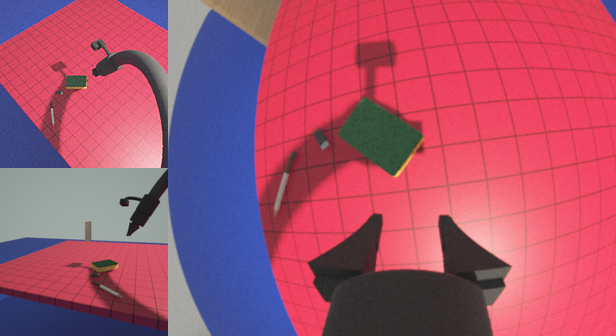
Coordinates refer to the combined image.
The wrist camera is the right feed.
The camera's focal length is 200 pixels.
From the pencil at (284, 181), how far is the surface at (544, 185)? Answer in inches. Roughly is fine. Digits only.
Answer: 17
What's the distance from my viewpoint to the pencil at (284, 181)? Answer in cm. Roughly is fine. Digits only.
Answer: 32
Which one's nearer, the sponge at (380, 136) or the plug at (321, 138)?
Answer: sponge
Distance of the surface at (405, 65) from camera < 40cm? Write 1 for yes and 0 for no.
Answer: 1
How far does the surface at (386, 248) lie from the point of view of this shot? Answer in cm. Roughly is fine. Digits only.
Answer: 28
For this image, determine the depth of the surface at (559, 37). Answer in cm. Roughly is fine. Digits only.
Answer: 22
